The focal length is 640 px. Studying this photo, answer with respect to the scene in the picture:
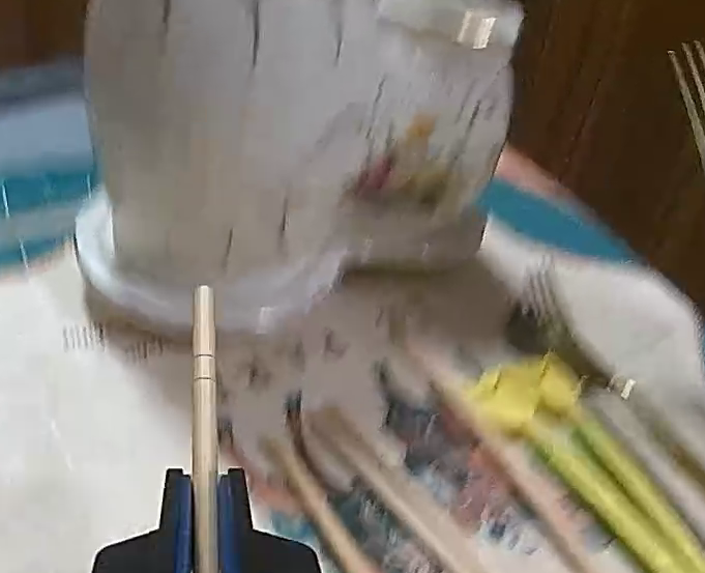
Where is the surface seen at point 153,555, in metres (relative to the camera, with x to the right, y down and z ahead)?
(-0.029, 0.042, 0.089)

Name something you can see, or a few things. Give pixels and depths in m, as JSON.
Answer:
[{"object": "patterned cloth", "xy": [21, 445], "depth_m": 0.168}, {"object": "white holder", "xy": [237, 95], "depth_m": 0.159}, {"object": "fork", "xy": [559, 325], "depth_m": 0.287}, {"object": "thin pale wooden chopstick", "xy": [202, 405], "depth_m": 0.135}]

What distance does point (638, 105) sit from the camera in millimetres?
617

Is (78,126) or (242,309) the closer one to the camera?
(242,309)

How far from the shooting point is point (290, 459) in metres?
0.19

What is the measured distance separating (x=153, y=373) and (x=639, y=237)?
60.4cm

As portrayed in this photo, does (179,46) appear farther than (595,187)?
No

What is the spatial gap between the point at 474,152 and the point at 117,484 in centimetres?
17.2

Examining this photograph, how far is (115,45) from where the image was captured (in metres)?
0.16

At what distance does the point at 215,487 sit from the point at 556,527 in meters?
0.13

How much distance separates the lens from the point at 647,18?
0.57 m

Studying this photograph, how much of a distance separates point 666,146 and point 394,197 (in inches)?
19.72

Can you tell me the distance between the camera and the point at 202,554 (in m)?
0.10

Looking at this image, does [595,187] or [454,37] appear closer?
[454,37]

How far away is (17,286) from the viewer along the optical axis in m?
0.22

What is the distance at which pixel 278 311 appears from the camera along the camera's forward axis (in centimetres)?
21.7

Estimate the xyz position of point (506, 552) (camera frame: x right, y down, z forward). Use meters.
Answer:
(0.052, 0.080, 0.184)

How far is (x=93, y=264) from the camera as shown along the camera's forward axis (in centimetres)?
21.1
